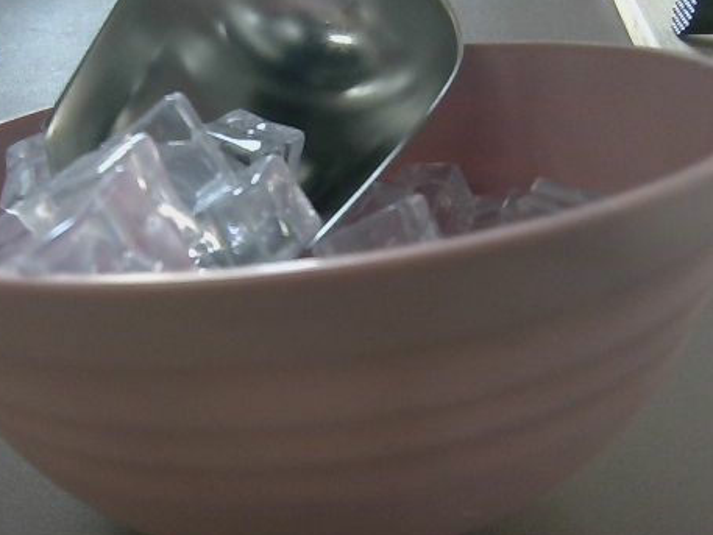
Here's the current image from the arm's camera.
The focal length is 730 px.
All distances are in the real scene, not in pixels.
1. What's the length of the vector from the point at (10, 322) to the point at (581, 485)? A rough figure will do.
Approximately 18 cm
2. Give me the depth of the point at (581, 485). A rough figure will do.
Approximately 23 cm
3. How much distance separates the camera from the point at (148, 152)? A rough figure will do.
Approximately 15 cm
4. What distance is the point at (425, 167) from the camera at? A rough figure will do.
Approximately 24 cm
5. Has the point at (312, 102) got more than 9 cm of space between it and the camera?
Yes
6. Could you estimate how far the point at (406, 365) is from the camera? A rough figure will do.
Approximately 11 cm
